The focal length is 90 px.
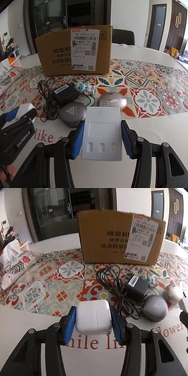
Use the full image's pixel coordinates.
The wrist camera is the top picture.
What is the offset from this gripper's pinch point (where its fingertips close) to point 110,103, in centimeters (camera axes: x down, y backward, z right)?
(-2.6, -4.3, 1.7)

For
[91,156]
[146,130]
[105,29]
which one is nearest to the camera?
[91,156]

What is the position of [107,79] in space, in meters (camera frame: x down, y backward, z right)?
(-0.044, -0.266, 0.040)

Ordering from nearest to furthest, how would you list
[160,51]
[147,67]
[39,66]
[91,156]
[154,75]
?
[91,156] < [154,75] < [147,67] < [39,66] < [160,51]

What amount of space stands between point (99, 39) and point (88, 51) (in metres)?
0.046

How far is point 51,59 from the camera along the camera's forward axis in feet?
0.803

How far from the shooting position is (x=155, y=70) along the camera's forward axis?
1.005 ft

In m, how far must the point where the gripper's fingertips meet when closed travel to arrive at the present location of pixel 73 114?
0.060

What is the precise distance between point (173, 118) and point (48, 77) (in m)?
0.416

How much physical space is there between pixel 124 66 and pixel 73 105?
0.252 metres

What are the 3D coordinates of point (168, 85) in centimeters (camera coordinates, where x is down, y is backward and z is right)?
(-3.8, -24.1, 27.2)

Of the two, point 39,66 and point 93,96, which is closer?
point 93,96

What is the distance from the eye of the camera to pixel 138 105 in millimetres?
193

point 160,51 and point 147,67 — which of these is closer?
point 147,67

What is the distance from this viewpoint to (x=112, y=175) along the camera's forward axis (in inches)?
3.86

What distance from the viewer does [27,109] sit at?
14.4 cm

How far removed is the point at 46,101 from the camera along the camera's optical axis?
18.5 centimetres

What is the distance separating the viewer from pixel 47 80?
29.0cm

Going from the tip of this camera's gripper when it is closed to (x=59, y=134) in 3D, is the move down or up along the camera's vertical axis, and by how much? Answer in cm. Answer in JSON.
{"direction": "down", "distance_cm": 3.5}

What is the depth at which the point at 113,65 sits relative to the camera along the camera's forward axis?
330mm

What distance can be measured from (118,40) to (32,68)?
0.712 m

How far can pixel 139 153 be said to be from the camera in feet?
0.174

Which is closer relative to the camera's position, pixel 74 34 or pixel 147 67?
pixel 74 34

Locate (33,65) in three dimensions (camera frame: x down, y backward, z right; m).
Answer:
(-0.174, -0.424, -0.365)

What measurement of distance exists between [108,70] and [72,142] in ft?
0.777

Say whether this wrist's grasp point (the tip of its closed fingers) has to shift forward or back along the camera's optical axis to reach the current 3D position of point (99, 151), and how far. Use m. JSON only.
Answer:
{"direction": "back", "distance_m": 0.042}

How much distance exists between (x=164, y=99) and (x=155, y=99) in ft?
0.107
